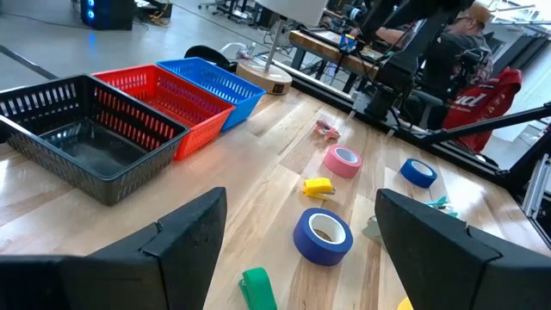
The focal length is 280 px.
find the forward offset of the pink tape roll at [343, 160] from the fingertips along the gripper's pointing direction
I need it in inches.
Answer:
approximately 13.1 in
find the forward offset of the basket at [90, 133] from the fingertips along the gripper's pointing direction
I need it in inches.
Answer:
approximately 9.1 in
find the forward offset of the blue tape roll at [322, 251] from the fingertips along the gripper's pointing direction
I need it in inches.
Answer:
approximately 5.5 in
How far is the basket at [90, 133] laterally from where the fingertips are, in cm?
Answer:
23.9 cm left
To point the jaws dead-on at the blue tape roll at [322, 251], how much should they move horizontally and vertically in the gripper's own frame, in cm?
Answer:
3.5 cm right, 13.2 cm down
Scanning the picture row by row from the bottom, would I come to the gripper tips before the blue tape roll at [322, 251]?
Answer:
no
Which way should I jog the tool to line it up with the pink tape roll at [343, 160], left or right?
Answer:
right
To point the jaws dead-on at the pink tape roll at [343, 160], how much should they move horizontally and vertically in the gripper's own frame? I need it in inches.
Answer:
3.8 in right, 4.1 in down
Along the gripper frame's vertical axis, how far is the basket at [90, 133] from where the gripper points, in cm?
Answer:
3.3 cm down
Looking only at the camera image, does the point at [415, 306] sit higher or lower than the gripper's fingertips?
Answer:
lower
